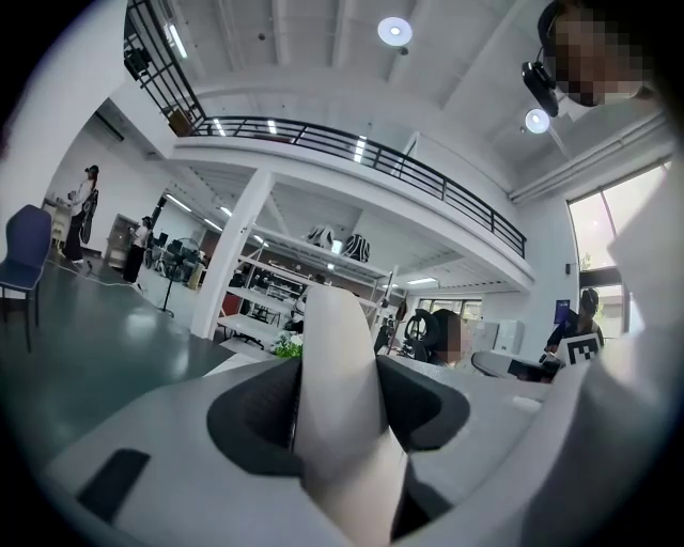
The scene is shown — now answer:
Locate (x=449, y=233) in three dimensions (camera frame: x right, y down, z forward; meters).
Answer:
(1.549, -0.580, 1.997)

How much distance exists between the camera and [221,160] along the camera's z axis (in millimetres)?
1821

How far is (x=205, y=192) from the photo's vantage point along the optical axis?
3322 millimetres

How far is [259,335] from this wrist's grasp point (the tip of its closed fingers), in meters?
2.14

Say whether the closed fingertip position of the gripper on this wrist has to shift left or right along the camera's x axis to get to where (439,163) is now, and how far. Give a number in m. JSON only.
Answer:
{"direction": "right", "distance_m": 2.042}

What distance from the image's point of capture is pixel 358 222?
2.68m

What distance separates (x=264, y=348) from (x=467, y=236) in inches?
150.66

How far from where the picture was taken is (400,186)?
6.262 feet

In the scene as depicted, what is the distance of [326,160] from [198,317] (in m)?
2.57

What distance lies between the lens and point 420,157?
2611 mm

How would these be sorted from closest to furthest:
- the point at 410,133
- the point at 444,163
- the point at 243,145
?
the point at 243,145
the point at 444,163
the point at 410,133

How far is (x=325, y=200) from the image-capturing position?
2689 mm

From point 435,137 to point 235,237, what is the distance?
13.982 ft

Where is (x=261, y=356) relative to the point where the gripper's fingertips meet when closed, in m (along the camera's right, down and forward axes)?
(-1.254, 1.248, 2.129)

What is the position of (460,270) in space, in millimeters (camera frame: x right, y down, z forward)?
(2751, -77, 3203)

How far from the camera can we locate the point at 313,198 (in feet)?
8.98

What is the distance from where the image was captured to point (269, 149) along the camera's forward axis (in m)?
1.81

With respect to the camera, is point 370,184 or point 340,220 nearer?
point 370,184

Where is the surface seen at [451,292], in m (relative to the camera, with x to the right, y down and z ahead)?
(3.332, 0.541, 4.252)

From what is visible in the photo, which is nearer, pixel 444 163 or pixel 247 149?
pixel 247 149

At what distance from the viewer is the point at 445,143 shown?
2.55m

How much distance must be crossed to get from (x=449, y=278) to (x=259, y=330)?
14.576ft

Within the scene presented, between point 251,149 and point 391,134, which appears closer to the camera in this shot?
point 251,149

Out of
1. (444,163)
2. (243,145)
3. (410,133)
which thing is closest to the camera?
(243,145)

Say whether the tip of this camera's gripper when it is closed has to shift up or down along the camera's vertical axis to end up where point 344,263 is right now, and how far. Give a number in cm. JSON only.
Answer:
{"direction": "up", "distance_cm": 20.2}

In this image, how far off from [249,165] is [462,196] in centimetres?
350.0

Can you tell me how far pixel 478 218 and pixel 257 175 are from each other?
372.2 centimetres
